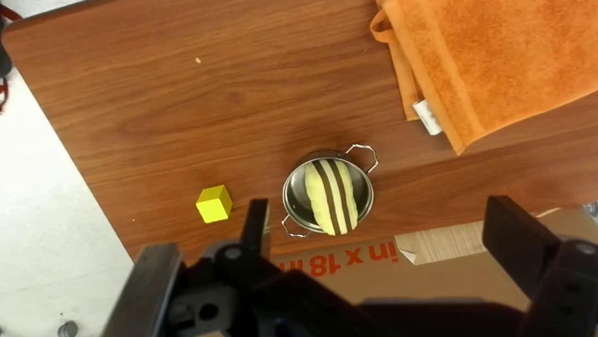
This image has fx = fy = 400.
Where in the image do you see a wood-topped table, and how far from the camera (in cm)? Not visible? Then just say "none".
(221, 110), 43 centimeters
Measure the straight-line distance from the folded orange terry towel @ (508, 44) to the spot at (75, 75). No need to be exact. Reply in plain English. Not visible? Then just say "none".
Measured in 3D, the distance from the folded orange terry towel @ (508, 44) to the spot at (75, 75) is 42 centimeters.
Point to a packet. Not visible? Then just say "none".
none
At what distance from the camera does the spot at (400, 126) appear? No need to be exact. Reply in plain English.
The spot at (400, 126) sits 43 centimeters from the camera.
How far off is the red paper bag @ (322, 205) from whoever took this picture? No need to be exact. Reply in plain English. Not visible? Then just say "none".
none
What's the camera depth reading for the yellow cube? No need to be exact. Reply in plain English. Not visible? Then just say "none".
Relative to the camera, the yellow cube sits at a depth of 46 centimeters.
